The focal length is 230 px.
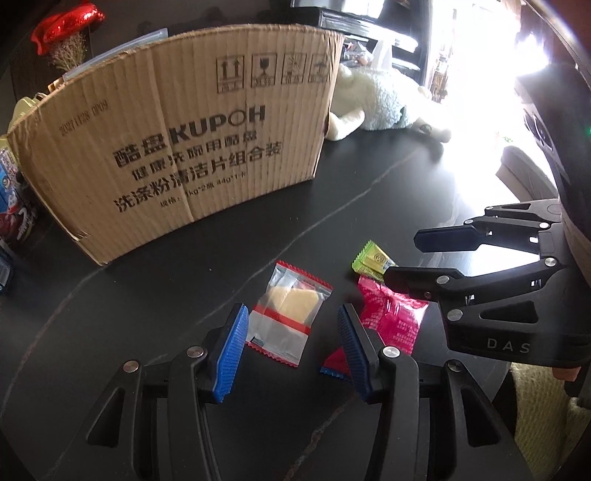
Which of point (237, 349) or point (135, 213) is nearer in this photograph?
point (237, 349)

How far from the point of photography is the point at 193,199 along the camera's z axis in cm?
16.4

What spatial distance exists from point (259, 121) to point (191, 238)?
0.357 ft

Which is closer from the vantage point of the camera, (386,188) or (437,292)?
(437,292)

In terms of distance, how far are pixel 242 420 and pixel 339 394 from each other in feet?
0.211

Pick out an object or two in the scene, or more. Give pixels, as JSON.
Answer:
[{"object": "clear-wrapped yellow biscuit", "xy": [288, 311]}]

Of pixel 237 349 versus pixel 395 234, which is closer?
pixel 237 349

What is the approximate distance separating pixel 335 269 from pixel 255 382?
0.102 m

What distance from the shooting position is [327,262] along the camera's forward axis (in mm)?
178

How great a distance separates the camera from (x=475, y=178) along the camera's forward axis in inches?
11.72

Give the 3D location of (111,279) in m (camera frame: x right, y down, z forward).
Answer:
(-0.157, 0.024, 0.150)

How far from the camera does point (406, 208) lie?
223 mm

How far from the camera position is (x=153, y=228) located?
0.530 ft

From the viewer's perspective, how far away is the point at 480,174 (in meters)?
0.315

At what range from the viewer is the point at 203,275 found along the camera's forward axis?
0.162m

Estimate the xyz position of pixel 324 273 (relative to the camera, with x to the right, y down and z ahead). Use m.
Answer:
(0.024, 0.017, 0.172)

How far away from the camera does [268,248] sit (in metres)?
0.180

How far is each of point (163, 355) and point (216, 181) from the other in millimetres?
134
